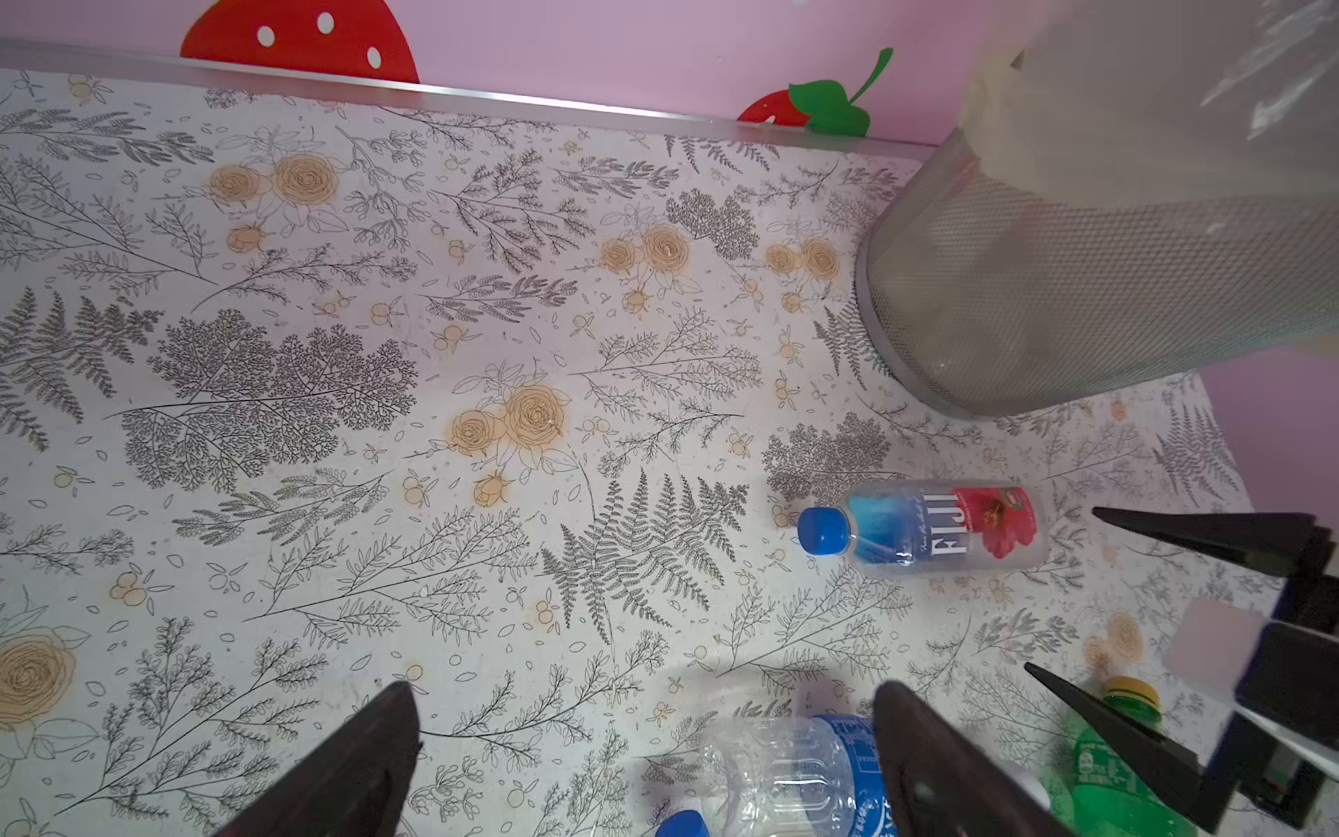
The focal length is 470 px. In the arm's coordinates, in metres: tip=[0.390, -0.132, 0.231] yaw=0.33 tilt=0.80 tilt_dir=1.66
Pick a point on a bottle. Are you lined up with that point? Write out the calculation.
Bottle: pixel (913, 524)
Where the gripper would land if lowered vertically: (570, 626)
Error right in the picture: about 0.211 m
Error up in the picture: about 0.058 m
Picture right, in the arm's axes = (cos(yaw), sin(yaw)) = (cos(0.33), sin(0.33)) = (0.946, 0.324)
Picture up, in the arm's axes = (-sin(yaw), cos(yaw)) = (-0.324, 0.946)
Move = error right * picture right + error up * picture up = 0.211 * (0.946, 0.324) + 0.058 * (-0.324, 0.946) = (0.181, 0.123) m
New position = tip + move = (0.390, -0.132) + (0.181, 0.123) = (0.571, -0.009) m
Distance to move = sqrt(0.181^2 + 0.123^2) = 0.219 m
Lined up (within 0.02 m)? 0.219 >= 0.02, so no
